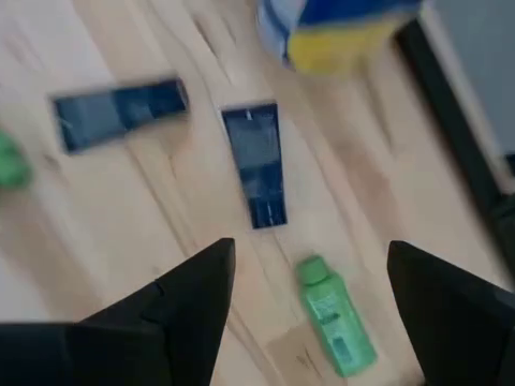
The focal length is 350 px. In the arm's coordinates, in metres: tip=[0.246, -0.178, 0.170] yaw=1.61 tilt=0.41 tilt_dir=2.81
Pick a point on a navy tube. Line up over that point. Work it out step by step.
Navy tube: at (256, 162)
Where the gripper would land: (261, 222)
Error right in the picture: about -0.003 m
Error up in the picture: about 0.047 m
Picture right, in the arm's axes = (cos(yaw), sin(yaw)) = (cos(1.61), sin(1.61)) = (-0.039, 0.999)
Picture up, in the arm's axes = (-sin(yaw), cos(yaw)) = (-0.999, -0.039)
Move = error right * picture right + error up * picture up = -0.003 * (-0.039, 0.999) + 0.047 * (-0.999, -0.039) = (-0.047, -0.005) m
Target = tip + move = (0.246, -0.178) + (-0.047, -0.005) = (0.199, -0.183) m
Length of the move = sqrt((-0.047)^2 + (-0.005)^2) = 0.047 m
Lined up already (within 0.02 m)? 0.047 >= 0.02, so no
